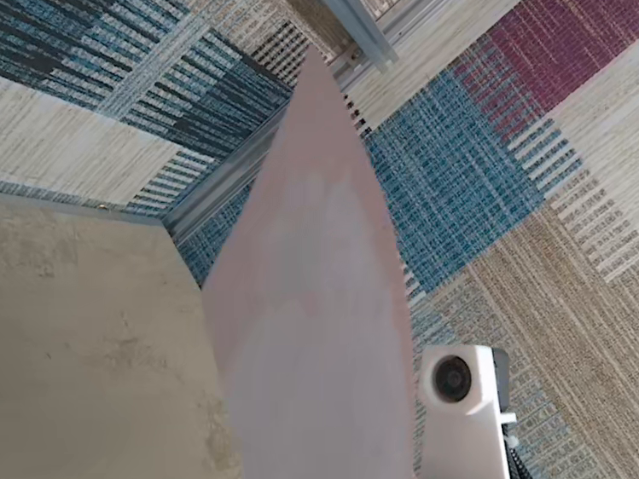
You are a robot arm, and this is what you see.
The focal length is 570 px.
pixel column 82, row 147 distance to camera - 673mm
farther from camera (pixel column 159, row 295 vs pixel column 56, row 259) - Pixel column 159, row 295
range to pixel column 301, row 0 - 674mm
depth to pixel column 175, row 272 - 779mm
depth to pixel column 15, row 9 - 506mm
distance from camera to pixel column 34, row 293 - 570mm
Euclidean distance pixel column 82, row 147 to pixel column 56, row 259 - 123mm
